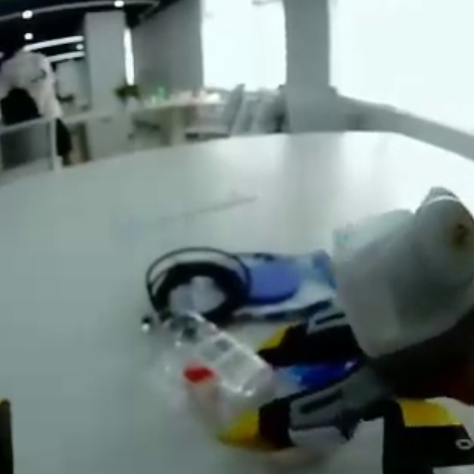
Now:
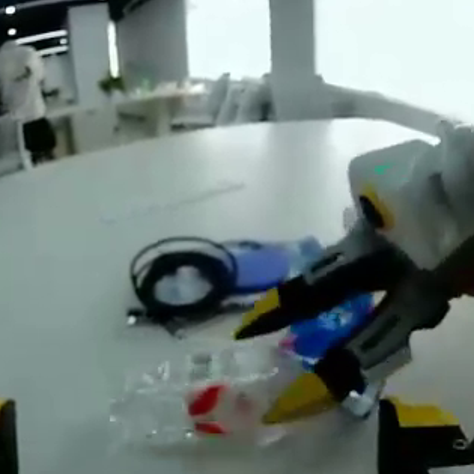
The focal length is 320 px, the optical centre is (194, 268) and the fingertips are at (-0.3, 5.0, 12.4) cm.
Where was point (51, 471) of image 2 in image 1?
[57, 473]
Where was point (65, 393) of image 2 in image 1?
[77, 396]
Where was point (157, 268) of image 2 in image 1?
[172, 277]
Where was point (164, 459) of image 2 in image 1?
[175, 466]
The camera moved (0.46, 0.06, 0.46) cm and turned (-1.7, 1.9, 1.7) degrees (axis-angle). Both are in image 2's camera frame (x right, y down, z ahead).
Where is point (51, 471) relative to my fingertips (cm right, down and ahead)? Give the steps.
In image 1: (57, 473)
Lens distortion: too large to triangulate
Depth by eye ≈ 19.2 cm
Right of the camera ≈ -11.0 cm
Down from the camera ≈ 15.7 cm
From the fingertips = (right, down, depth) − fingertips = (-11.0, 15.7, 19.2) − (-0.3, 5.0, 12.4) = (-10.7, 10.7, 6.8) cm
Between the fingers? no
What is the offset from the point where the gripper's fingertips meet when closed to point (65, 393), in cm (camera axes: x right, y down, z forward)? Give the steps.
In image 1: (77, 396)
Lens distortion: too large to triangulate
Depth by eye ≈ 25.6 cm
Right of the camera ≈ -11.6 cm
Down from the camera ≈ 11.3 cm
From the fingertips = (right, down, depth) − fingertips = (-11.6, 11.3, 25.6) − (-0.3, 5.0, 12.4) = (-11.3, 6.3, 13.2) cm
Between the fingers? no
